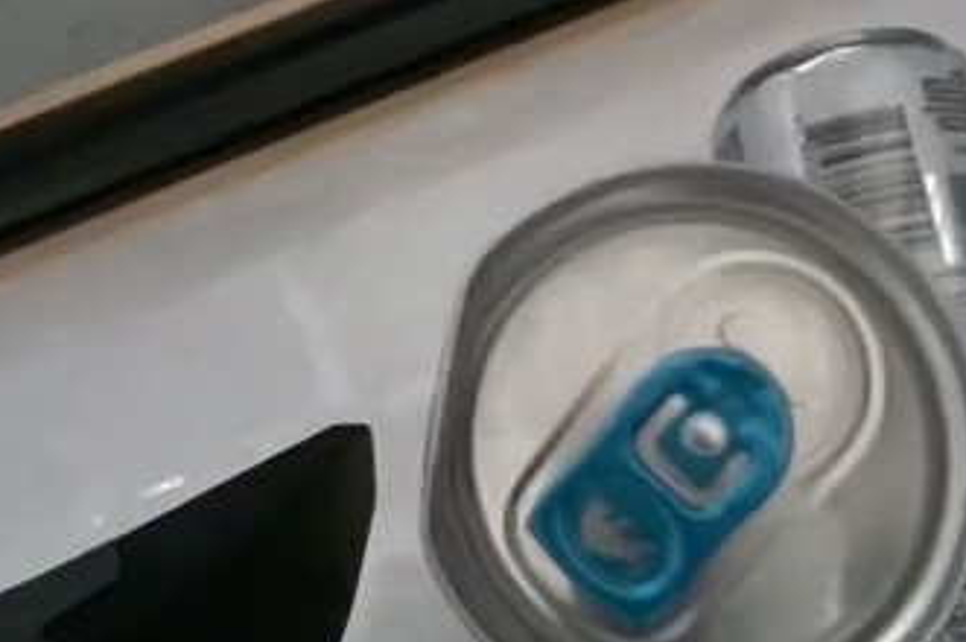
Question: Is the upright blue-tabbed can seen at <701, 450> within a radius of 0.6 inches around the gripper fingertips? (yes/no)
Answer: No.

